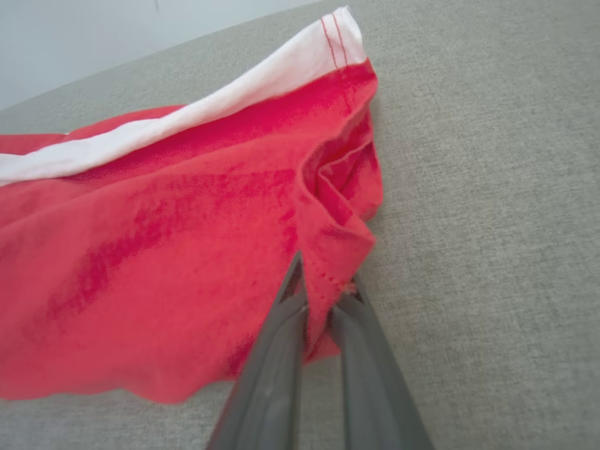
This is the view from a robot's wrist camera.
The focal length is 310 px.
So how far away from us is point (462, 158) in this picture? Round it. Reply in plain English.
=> Relative to the camera, point (462, 158) sits at a depth of 5 inches.
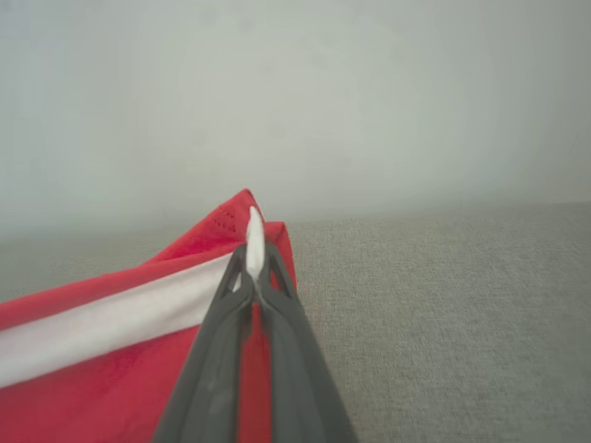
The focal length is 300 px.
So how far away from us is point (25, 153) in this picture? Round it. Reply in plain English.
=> Relative to the camera, point (25, 153) sits at a depth of 16 inches.
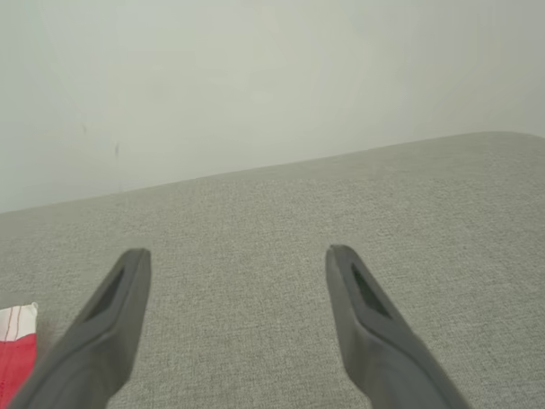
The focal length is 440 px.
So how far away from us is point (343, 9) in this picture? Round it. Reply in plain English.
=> Relative to the camera, point (343, 9) sits at a depth of 21 inches.
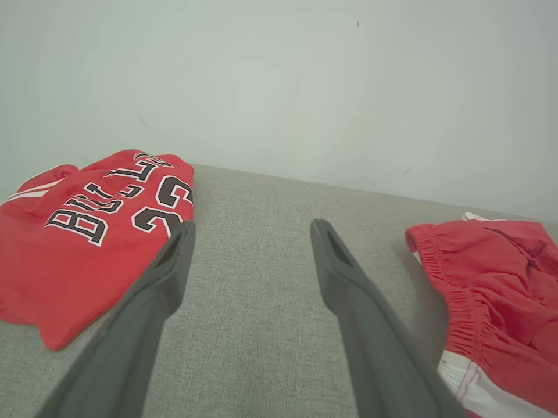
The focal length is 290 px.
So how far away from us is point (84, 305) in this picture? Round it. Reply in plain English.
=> Relative to the camera, point (84, 305) sits at a depth of 7 inches.
